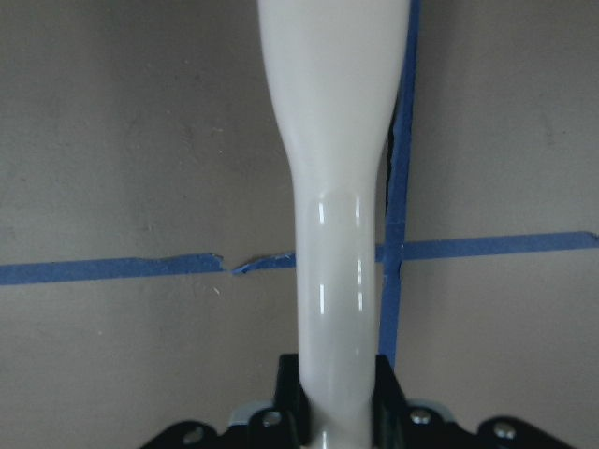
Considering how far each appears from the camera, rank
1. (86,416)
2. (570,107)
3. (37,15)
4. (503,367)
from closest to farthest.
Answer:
(37,15) → (570,107) → (86,416) → (503,367)

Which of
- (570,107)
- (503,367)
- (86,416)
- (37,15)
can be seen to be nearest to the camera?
(37,15)

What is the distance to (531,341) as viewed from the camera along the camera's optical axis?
0.798 ft

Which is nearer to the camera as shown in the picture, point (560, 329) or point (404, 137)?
point (404, 137)

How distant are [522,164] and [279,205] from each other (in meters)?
0.117

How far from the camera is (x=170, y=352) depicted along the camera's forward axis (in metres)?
0.219

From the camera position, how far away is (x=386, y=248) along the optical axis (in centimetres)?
21.2

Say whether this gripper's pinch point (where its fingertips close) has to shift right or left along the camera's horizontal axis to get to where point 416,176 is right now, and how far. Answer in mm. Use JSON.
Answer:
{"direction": "right", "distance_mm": 41}

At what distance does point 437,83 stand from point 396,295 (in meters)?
0.104

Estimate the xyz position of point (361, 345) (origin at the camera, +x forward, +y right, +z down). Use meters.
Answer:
(0.124, 0.016, 0.036)

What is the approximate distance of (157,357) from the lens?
0.719 feet

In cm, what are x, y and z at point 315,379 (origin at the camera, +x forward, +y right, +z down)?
(12.4, 0.3, 4.5)

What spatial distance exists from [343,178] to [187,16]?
0.103m

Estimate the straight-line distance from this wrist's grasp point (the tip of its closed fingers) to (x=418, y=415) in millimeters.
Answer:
51

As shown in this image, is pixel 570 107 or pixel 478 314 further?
pixel 478 314

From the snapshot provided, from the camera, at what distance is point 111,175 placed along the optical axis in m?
0.186

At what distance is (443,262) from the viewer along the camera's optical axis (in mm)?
219

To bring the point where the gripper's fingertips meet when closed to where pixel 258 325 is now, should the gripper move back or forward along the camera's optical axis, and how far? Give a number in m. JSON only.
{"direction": "forward", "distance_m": 0.060}

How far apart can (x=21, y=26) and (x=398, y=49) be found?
0.143 m

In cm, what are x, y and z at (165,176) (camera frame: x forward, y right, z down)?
(18.9, -6.1, -2.0)

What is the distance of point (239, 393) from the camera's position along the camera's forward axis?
232 millimetres

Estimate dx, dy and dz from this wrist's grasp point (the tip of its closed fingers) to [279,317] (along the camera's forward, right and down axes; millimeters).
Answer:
(60, -24, -11)

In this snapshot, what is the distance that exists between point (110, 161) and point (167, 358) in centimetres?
10.3

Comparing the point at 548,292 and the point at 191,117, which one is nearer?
the point at 191,117

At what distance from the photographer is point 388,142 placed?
0.194 meters

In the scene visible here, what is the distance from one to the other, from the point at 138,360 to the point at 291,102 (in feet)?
0.543

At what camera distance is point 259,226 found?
7.93 inches
